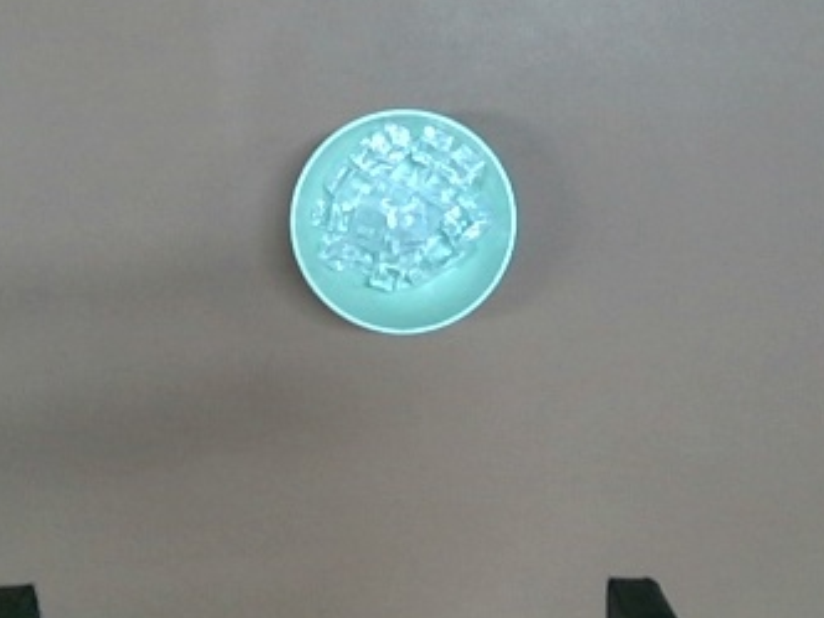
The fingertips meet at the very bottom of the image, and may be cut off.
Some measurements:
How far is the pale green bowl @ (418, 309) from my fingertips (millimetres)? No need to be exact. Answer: approximately 436 millimeters
